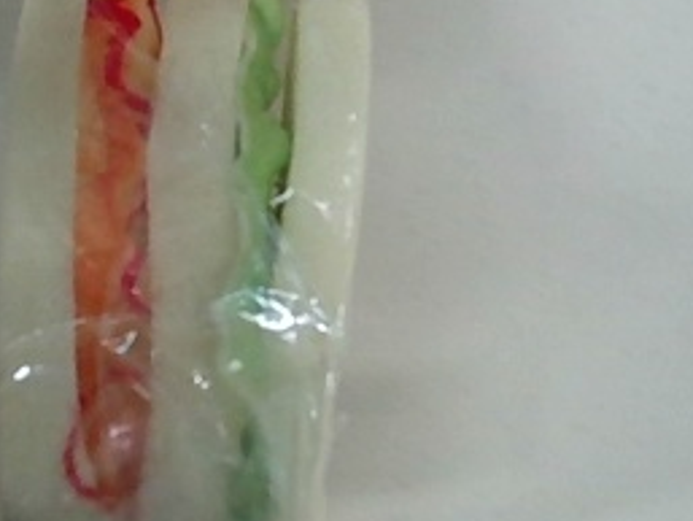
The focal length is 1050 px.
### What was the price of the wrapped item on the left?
The price cannot be determined from the photo.

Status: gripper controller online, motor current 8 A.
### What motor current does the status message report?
8 A

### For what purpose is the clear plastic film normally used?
Wrapping and protecting items

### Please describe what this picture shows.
The picture shows a close view of what appears to be a sandwich in clear plastic wrapping, with pale layers separated by an orange and red filling and a green filling, against a plain light grey surface.

### Depth-wise, which is further back, the sandwich at (176, 325) or the point at (629, 25)?
The point at (629, 25)

